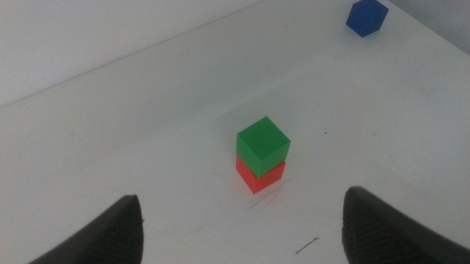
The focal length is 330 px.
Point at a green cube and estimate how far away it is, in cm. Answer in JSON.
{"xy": [263, 143], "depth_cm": 41.1}
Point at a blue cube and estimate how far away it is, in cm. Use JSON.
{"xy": [368, 14], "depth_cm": 64.9}
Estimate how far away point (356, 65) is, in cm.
63.7
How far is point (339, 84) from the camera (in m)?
0.612
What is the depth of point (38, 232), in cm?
46.5
